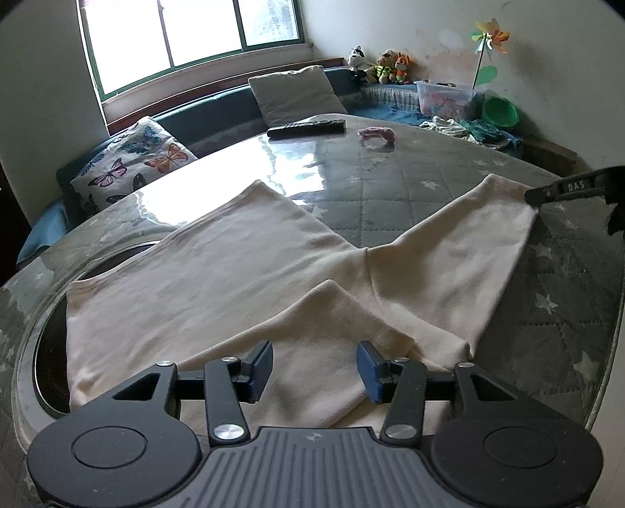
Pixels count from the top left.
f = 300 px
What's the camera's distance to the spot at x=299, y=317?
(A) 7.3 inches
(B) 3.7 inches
(A)

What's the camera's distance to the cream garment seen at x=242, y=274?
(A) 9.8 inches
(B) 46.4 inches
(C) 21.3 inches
(A)

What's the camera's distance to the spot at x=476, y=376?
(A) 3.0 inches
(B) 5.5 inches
(A)

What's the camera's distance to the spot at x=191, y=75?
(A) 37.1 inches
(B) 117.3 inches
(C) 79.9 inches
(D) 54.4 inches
(C)

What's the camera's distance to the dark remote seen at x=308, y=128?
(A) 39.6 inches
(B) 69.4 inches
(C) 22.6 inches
(C)

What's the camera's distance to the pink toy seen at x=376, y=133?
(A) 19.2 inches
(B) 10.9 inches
(A)

